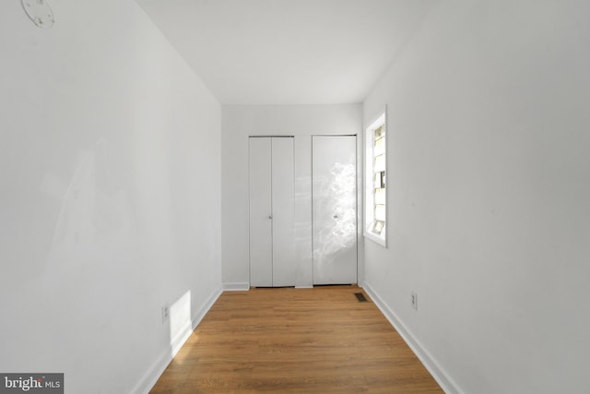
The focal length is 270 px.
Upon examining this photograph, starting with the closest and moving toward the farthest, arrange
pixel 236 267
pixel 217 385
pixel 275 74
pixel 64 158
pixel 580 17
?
1. pixel 580 17
2. pixel 64 158
3. pixel 217 385
4. pixel 275 74
5. pixel 236 267

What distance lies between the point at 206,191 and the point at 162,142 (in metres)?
1.15

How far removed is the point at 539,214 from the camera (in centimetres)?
108

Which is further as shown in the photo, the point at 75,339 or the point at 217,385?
the point at 217,385

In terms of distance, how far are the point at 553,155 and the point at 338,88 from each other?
2.51 meters

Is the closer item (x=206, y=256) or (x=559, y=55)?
(x=559, y=55)

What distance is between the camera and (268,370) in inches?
77.8

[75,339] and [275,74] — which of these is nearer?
[75,339]

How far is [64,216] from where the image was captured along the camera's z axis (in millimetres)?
1195

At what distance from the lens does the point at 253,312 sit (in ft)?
9.82

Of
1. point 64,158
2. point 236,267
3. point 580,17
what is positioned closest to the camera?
point 580,17

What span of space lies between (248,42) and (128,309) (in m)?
2.11

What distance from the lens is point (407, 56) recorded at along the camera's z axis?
2.31m

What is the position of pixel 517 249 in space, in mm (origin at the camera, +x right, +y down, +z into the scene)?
(964, 227, 1188)

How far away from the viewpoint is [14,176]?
982mm

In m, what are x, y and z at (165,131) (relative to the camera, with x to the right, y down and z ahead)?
(-1.01, -0.51, 2.14)

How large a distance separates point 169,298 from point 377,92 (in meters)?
2.92

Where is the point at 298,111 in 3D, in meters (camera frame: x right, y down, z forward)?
(0.04, -1.18, 3.79)

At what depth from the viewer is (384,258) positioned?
2951mm

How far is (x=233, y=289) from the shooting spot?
3715 millimetres

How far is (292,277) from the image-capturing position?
3.79 m

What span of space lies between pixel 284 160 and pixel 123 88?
7.66 ft

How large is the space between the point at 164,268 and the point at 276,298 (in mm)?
1675
